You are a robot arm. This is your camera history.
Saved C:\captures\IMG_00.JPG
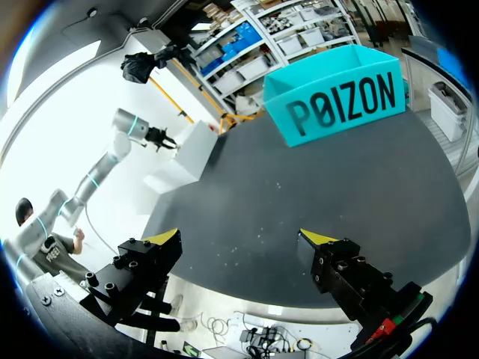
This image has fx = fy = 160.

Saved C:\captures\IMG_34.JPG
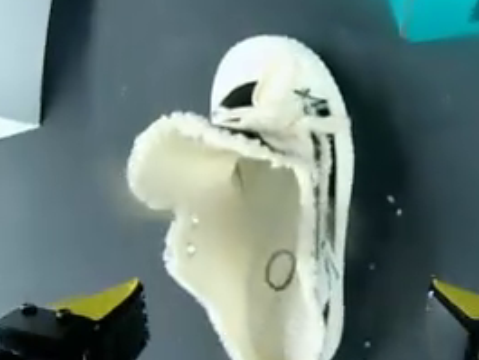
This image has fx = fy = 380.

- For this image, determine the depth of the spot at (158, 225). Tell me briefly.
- Around 13.2 inches.
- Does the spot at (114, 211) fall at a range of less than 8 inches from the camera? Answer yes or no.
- no
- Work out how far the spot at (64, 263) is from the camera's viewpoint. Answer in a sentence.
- Its depth is about 14.9 inches.
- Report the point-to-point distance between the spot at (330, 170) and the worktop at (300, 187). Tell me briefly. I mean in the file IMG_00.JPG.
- Best guess: 3.3 inches.
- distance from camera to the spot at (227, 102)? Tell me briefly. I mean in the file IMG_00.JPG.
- Maybe 100.9 inches.
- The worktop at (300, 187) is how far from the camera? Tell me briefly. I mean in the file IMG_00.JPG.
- Maybe 13.3 inches.
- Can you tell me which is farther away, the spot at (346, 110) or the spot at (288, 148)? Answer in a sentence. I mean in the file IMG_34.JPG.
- The spot at (346, 110) is more distant.
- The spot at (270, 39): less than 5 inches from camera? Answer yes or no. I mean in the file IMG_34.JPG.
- no
